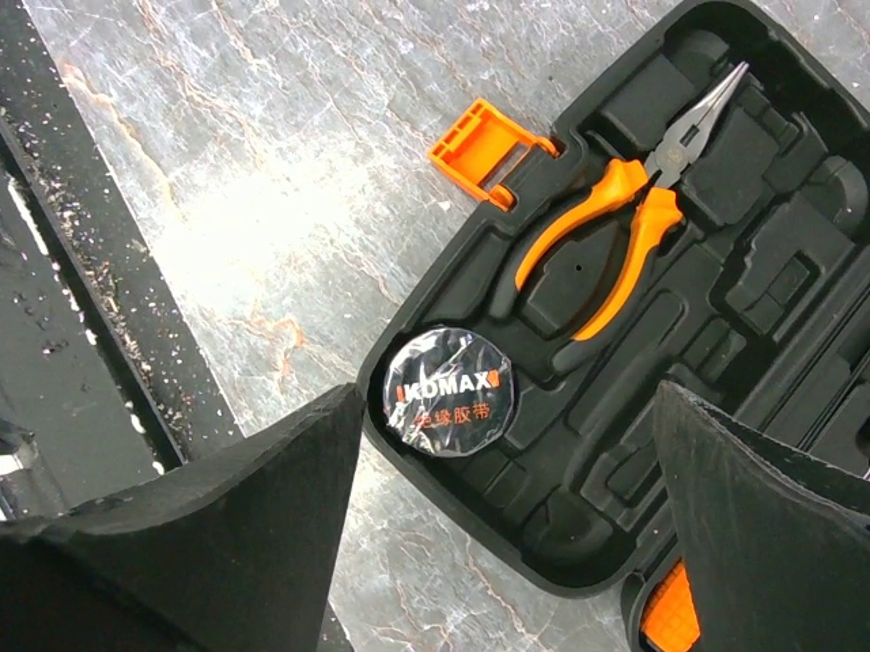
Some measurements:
**What forward advance puts the fingertips level with the orange latch at <484, 141> in centimetres? Number only.**
15.3

**What forward advance puts the fingertips level with the orange-handled pliers in centimetres? Number only.**
13.0

**What forward advance puts the fingertips level with the black case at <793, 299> in centimetres? Number only.**
9.9

